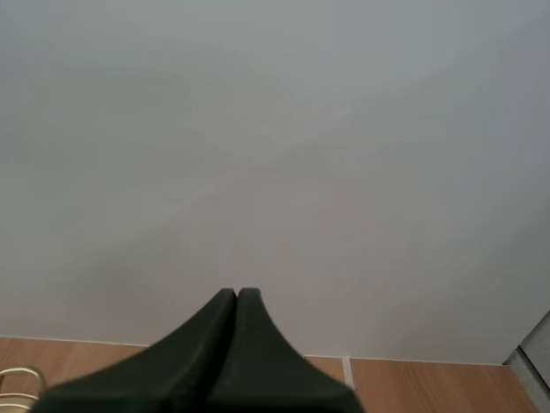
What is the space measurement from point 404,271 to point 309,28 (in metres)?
0.299

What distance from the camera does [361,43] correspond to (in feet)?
0.910

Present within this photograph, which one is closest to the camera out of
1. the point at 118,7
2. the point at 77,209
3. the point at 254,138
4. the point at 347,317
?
the point at 118,7

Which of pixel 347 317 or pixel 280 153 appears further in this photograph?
pixel 347 317

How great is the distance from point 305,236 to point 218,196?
0.356 ft

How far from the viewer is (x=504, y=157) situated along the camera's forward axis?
329mm

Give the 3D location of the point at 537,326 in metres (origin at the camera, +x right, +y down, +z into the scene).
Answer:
(0.374, 0.171, 0.481)

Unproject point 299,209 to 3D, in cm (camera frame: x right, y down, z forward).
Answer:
(2.6, 0.3, 37.1)

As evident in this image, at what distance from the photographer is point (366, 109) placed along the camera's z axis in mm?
307

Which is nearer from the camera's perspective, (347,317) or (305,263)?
(305,263)

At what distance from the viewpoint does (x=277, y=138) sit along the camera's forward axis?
1.064ft

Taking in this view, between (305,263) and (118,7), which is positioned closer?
(118,7)

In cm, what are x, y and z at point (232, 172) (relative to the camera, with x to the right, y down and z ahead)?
(-4.2, -3.4, 34.7)

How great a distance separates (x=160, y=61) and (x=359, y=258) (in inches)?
11.68

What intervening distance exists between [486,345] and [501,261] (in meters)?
0.183

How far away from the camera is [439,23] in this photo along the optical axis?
0.267 metres

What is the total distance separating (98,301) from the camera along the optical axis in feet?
1.520

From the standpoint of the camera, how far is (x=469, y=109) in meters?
0.303

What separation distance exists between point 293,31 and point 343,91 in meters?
0.065

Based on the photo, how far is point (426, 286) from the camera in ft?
1.439

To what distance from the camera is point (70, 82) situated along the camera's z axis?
299 mm

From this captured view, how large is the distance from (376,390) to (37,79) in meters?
0.553

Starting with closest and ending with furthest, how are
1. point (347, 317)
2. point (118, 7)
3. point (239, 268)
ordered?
point (118, 7) < point (239, 268) < point (347, 317)
